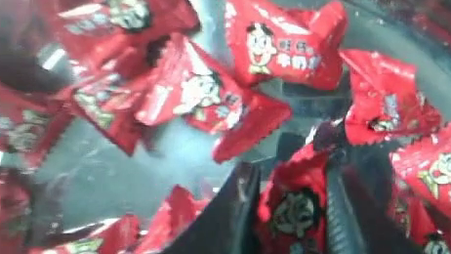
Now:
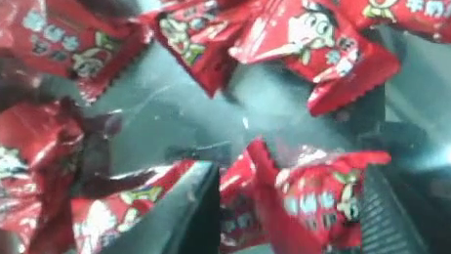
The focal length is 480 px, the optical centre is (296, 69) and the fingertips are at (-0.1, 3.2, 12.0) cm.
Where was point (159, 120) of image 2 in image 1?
[93, 180]
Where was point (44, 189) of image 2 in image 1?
out of view
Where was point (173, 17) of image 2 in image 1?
[83, 91]
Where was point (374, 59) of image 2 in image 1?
[261, 109]
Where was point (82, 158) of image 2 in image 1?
[32, 219]
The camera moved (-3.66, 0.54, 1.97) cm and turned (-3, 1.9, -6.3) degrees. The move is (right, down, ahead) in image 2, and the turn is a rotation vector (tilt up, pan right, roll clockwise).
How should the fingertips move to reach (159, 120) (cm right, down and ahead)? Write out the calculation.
In image 1: (93, 180)
Lens distortion: small
Without the rotation = (93, 180) rotated by (3, -1.9, 6.3) degrees = (66, 131)
Parallax in x = 66 - 159 = -93 px
Pixels from centre = 66 - 296 = -230 px
Depth = (focal length × move right - pixels from centre × move ahead) / parallax = (480 × (-3.66) - (-230) × 1.97) / (-93) = (-1756.8 - (-453.1)) / (-93) = -1303.7 / (-93) = 14.0 cm
Right of the camera = (x - centre x) × depth / focal length = (159 - 296) × 14.0 / 480 = -4.0 cm
Down from the camera = (y - centre y) × depth / focal length = (120 - 69) × 14.0 / 480 = 1.5 cm
From the fingertips = (right, down, depth) - fingertips = (-4.0, 1.5, 14.0) - (-0.1, 3.2, 12.0) = (-3.9, -1.7, 2.0) cm
Would the fingertips close on that exact spot? no
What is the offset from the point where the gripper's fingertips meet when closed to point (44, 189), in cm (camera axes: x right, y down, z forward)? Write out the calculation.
In image 1: out of view, so can't triangulate
Depth by eye ≈ 12.7 cm
Right of the camera = (x - centre x) × depth / focal length = (44 - 296) × 12.7 / 480 = -6.7 cm
Down from the camera = (y - centre y) × depth / focal length = (189 - 69) × 12.7 / 480 = 3.2 cm
From the fingertips = (right, down, depth) - fingertips = (-6.7, 3.2, 12.7) - (-0.1, 3.2, 12.0) = (-6.6, 0.0, 0.7) cm
Would the fingertips close on that exact spot? no
